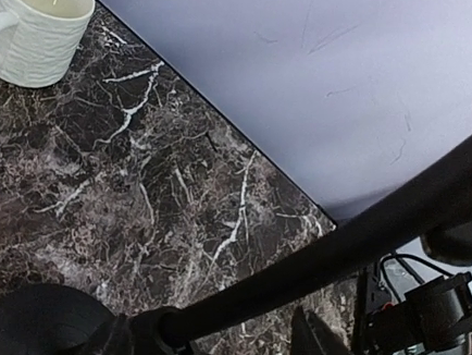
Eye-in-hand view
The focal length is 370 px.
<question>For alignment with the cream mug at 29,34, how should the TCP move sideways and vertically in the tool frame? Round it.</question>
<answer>6 inches to the left; 2 inches up.</answer>
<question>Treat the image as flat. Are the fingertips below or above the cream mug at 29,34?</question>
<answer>Below.</answer>
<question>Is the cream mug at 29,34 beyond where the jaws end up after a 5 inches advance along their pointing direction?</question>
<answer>Yes.</answer>
